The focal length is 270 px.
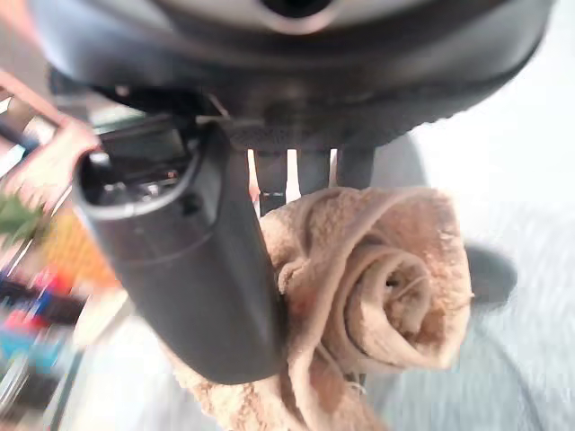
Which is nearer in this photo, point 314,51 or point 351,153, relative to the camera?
point 314,51

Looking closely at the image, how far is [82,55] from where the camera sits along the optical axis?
0.160 feet

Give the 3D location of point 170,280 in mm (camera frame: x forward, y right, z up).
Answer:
(64, -28, -14)

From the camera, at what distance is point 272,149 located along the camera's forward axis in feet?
0.288

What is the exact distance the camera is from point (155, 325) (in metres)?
0.071

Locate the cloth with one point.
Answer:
(377, 288)

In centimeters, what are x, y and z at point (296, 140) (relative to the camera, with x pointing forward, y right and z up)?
(8.2, 0.3, 2.5)

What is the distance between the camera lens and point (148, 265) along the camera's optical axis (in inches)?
2.41

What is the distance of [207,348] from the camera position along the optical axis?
71mm

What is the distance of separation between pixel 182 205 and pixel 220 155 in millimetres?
15

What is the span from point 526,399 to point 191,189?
17.9 cm

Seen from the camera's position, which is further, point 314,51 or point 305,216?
point 305,216

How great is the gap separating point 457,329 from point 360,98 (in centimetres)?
6.6

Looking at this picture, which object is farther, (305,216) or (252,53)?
(305,216)

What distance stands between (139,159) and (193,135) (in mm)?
13

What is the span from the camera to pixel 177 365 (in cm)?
8.2

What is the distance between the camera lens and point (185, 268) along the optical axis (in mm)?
63

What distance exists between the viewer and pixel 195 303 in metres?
0.069
